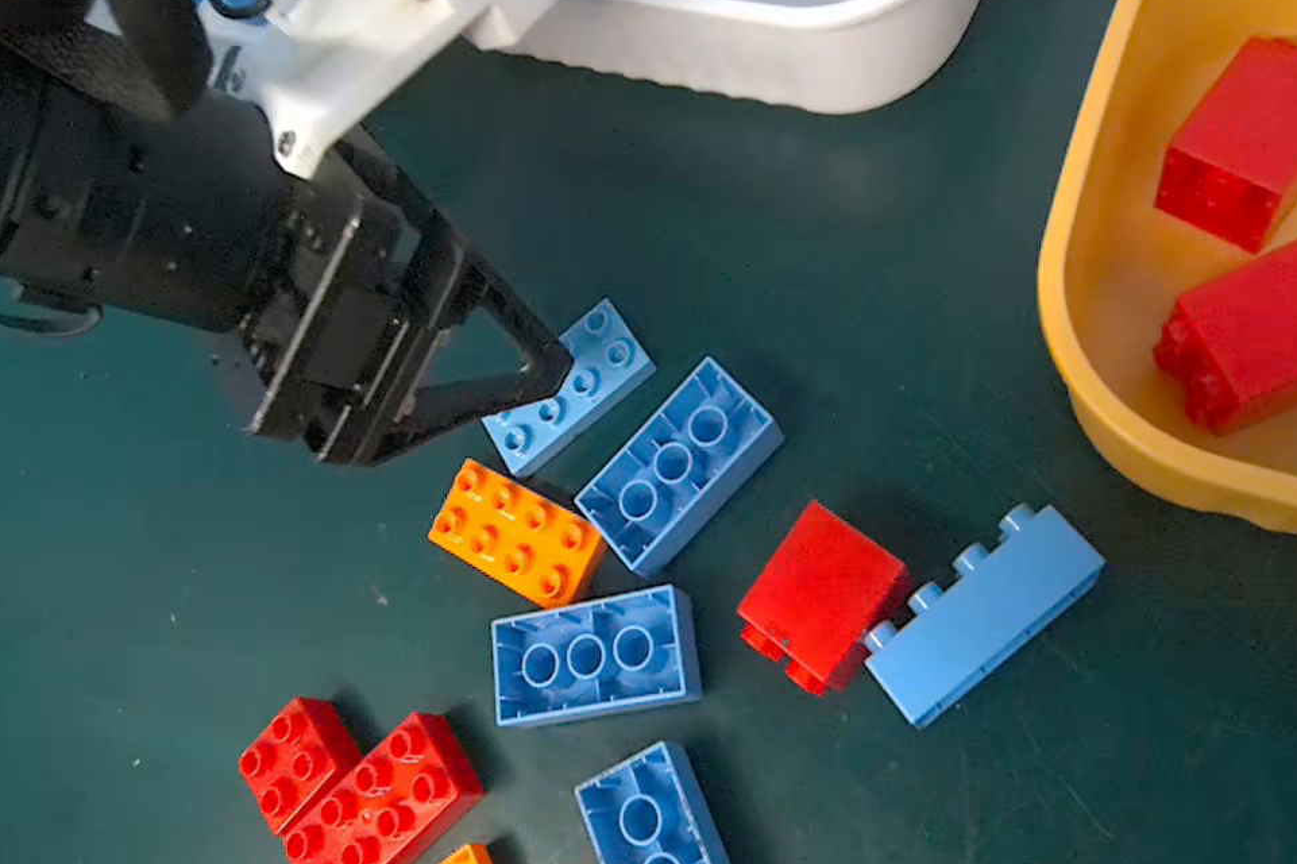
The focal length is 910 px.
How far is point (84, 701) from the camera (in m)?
0.393
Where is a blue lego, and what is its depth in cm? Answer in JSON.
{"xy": [1020, 586], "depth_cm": 24.4}
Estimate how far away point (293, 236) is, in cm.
23.3
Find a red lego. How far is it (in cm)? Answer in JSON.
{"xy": [1290, 327], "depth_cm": 23.8}
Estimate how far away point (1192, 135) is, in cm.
26.1
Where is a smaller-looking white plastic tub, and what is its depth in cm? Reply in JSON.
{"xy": [822, 18], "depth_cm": 28.3}
